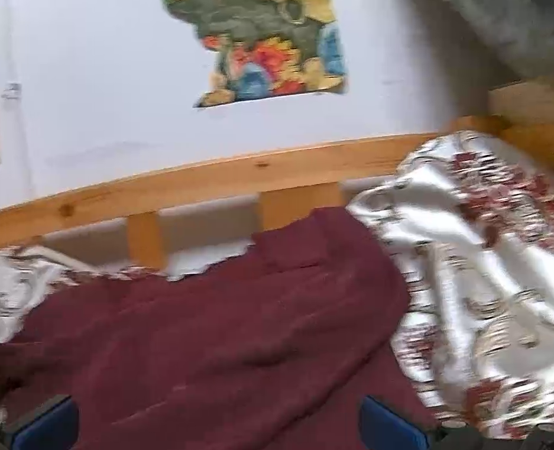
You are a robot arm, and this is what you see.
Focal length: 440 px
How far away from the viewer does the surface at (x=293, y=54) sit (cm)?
around 66.4 centimetres
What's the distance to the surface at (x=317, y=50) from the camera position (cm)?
around 66.6 centimetres
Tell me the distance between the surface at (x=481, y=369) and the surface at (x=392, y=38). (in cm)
around 57.7 centimetres
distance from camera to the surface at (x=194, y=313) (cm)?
around 43.1 centimetres
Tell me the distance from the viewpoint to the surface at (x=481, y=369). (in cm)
around 26.2 centimetres
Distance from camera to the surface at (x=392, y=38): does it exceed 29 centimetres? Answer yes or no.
yes
